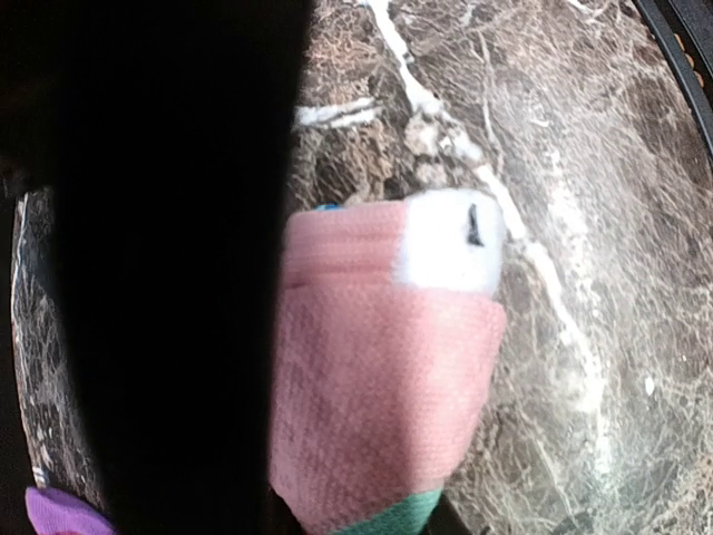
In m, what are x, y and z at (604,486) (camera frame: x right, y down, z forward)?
(0.079, 0.067, 0.086)

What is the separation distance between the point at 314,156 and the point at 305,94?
26 mm

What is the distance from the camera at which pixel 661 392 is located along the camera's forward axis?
0.275 ft

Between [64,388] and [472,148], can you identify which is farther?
[64,388]

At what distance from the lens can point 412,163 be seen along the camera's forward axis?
0.113 metres

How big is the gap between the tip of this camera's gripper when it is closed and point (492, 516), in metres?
0.048

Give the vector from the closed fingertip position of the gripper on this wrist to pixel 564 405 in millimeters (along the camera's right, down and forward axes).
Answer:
(60, -15, 1)

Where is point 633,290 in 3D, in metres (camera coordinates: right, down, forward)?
(0.083, 0.006, 0.090)

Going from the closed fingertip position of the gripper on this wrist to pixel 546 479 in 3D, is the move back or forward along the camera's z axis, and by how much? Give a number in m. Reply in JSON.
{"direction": "back", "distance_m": 0.025}

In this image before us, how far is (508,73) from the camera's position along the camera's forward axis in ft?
0.347

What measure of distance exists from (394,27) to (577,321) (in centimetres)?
11.5

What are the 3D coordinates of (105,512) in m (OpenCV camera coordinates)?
(-0.124, 0.125, 0.141)

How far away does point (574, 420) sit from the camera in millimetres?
92

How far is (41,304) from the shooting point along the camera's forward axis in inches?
6.49

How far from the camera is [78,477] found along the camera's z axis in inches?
5.85

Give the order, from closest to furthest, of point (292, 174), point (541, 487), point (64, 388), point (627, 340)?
point (541, 487) < point (627, 340) < point (292, 174) < point (64, 388)

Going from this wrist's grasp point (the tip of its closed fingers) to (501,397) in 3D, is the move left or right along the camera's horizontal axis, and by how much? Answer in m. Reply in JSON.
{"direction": "right", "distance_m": 0.042}

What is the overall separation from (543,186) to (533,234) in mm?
15

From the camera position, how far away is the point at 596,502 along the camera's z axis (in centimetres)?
8.6

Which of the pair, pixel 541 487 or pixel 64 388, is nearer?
pixel 541 487

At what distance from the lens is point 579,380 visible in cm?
9.3

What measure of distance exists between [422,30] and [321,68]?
0.039 meters

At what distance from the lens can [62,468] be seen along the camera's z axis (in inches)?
6.03

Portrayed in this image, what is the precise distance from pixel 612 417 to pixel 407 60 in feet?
0.429

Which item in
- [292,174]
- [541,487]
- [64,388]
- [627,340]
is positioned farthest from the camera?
[64,388]

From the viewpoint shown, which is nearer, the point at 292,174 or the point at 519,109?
the point at 519,109
